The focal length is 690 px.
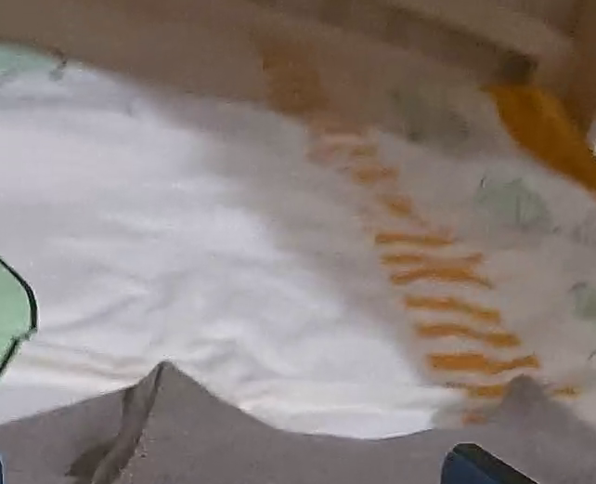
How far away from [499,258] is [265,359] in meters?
0.308

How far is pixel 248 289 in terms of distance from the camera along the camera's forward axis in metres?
0.459

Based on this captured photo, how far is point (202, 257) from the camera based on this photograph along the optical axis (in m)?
0.479

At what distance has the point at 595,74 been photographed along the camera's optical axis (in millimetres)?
1171

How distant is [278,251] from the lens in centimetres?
52.5

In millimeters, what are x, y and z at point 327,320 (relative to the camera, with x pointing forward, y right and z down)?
(460, 20, 52)

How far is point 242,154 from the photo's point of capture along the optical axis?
0.636m

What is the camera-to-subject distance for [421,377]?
0.432 metres

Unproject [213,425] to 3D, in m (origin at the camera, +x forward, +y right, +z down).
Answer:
(0.284, -0.035, 0.077)

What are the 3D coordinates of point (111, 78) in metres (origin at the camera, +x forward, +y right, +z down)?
(0.715, -0.198, -0.180)

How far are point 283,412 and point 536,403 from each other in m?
0.139

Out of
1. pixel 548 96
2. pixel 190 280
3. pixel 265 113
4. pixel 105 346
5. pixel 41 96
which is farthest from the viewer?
pixel 548 96

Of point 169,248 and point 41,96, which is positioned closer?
point 169,248

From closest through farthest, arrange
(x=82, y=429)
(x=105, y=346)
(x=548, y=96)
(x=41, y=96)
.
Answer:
(x=82, y=429), (x=105, y=346), (x=41, y=96), (x=548, y=96)

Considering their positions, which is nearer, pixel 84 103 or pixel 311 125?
pixel 84 103

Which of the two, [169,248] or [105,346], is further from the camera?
[169,248]

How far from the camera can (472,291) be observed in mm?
557

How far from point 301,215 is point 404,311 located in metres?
0.133

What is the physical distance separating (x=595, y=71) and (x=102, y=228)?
103.4 cm

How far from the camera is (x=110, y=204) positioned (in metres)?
0.503

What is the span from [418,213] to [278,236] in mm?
193

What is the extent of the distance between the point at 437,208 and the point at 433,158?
0.543 feet

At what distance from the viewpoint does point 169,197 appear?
21.19 inches
